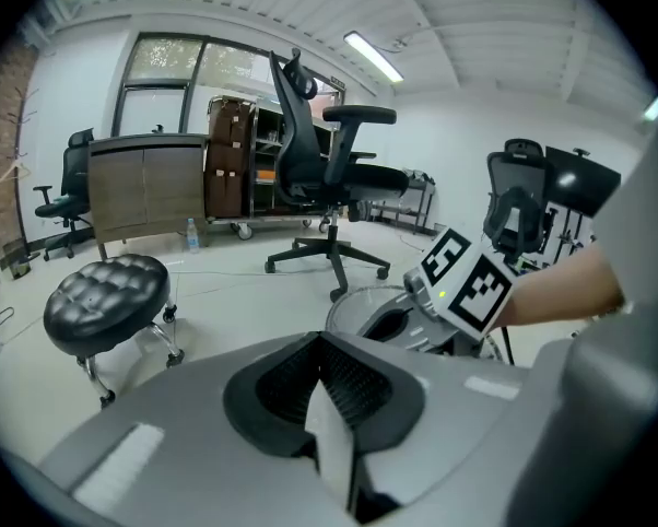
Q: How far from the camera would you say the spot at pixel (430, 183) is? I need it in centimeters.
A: Looks like 222.2cm.
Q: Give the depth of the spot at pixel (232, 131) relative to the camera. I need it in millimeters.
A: Roughly 811mm from the viewpoint.
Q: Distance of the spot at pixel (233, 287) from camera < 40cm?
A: no
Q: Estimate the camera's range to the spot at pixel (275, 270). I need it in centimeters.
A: The camera is 84.4cm from the spot at pixel (275, 270).
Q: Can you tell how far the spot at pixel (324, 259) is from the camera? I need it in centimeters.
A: It's roughly 106.4cm from the lens.
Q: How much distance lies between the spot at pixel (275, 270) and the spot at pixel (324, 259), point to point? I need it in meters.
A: About 0.337m.
